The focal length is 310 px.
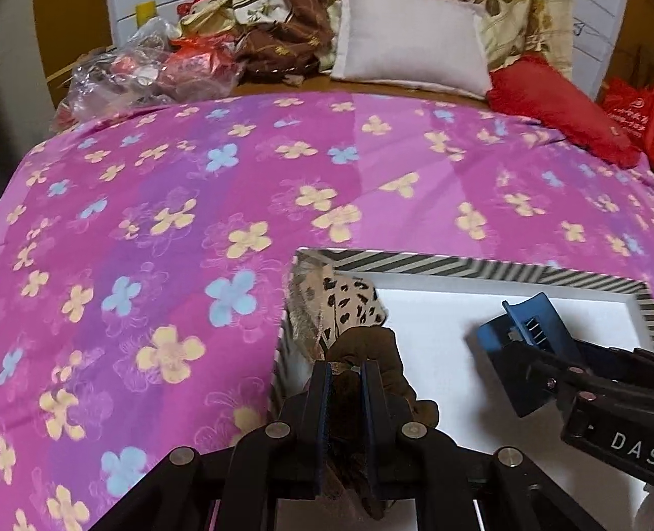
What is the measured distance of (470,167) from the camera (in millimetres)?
311

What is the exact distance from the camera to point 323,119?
0.40 m

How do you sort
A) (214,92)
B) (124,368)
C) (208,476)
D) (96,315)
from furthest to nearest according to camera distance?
(214,92), (96,315), (124,368), (208,476)

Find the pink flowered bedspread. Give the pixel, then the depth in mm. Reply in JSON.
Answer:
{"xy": [144, 203], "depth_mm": 282}

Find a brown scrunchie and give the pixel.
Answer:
(373, 355)

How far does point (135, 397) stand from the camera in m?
0.16

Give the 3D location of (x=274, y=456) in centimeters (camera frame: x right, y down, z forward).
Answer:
(-1.4, 4.7, 6.6)

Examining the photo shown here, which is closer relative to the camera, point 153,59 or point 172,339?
point 172,339

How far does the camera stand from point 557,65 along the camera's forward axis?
0.61 metres

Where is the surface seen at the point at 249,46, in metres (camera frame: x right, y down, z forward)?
(-0.178, -0.488, 0.556)

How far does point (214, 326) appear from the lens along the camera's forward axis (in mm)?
194

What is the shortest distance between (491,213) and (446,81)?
1.689 feet

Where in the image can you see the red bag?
(637, 117)

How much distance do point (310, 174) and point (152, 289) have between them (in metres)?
0.18

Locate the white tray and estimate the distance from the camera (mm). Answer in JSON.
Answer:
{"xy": [449, 274], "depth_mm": 198}

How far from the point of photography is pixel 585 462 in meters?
0.12

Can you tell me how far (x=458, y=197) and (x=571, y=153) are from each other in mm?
384

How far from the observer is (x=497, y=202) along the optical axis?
11.52 inches

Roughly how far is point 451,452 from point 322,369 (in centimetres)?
5.8

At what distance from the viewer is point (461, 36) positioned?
1.939 ft

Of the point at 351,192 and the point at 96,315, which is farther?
the point at 351,192
